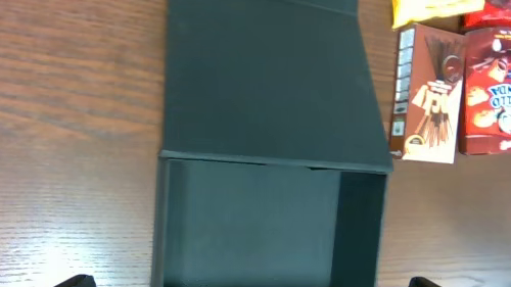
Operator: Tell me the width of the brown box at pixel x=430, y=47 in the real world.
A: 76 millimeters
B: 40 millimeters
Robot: A: 76 millimeters
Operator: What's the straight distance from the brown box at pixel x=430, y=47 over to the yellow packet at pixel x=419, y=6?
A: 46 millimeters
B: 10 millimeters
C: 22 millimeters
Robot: A: 46 millimeters
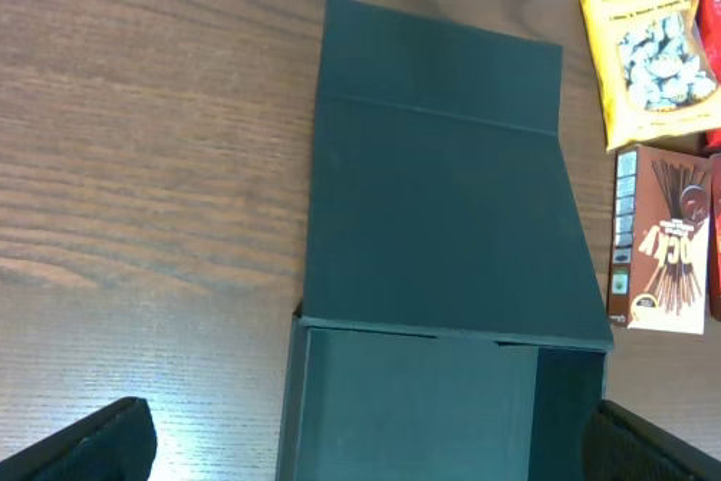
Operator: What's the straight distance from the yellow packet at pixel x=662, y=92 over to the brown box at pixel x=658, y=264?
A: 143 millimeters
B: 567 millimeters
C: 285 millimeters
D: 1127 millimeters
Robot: A: 143 millimeters
